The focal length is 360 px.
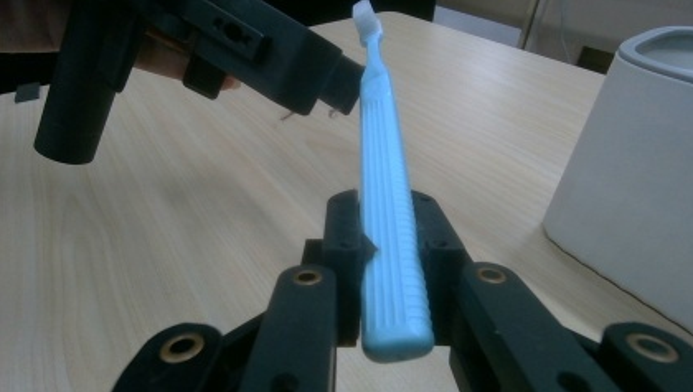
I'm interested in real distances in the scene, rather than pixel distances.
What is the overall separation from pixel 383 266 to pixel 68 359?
0.575ft

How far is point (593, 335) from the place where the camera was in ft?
0.574

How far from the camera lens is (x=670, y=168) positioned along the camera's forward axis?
0.152m

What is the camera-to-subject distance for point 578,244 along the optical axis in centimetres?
20.3

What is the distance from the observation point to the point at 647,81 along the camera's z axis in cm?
14.3

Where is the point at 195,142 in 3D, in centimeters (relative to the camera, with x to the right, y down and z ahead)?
(-12.6, -4.5, 29.8)

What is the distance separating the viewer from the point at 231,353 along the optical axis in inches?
2.37

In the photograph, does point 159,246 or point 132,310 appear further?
point 159,246

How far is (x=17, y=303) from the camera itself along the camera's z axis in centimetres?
18.6

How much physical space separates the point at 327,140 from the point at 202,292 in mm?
160

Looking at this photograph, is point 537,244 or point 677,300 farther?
point 537,244

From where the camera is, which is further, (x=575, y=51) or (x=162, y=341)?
(x=575, y=51)

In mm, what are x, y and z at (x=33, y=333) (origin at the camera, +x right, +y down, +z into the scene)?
(-153, 67, 174)

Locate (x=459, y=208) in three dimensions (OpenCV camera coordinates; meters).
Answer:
(0.076, 0.008, 0.242)

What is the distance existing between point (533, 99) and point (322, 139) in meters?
0.226

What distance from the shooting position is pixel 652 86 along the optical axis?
5.61 inches

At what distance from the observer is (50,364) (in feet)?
0.536

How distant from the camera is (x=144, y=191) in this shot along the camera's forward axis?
252 millimetres

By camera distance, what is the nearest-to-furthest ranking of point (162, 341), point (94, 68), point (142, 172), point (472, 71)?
point (162, 341) < point (94, 68) < point (142, 172) < point (472, 71)

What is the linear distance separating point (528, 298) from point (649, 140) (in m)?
0.141

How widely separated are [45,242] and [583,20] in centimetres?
165.8

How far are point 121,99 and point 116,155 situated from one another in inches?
4.01

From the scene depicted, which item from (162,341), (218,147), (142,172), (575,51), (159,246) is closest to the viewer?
(162,341)
